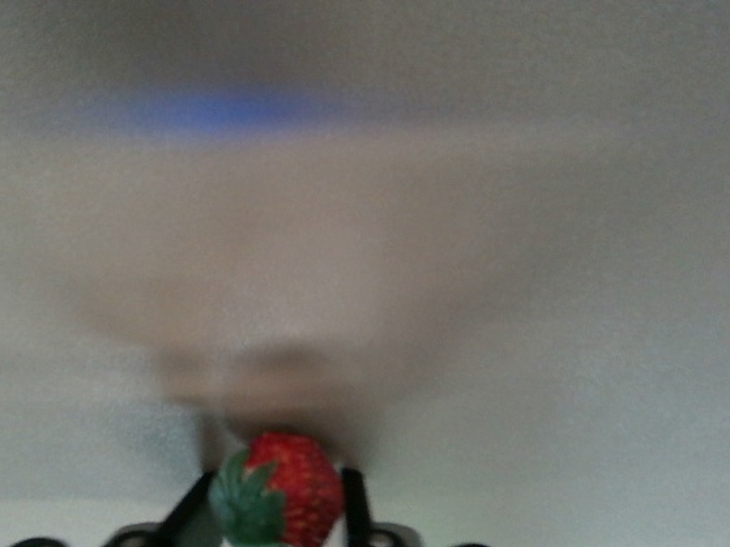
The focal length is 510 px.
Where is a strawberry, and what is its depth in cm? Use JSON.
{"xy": [276, 495], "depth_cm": 12.2}
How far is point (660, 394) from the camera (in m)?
0.137
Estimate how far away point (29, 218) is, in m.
0.090
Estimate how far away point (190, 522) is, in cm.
12.7
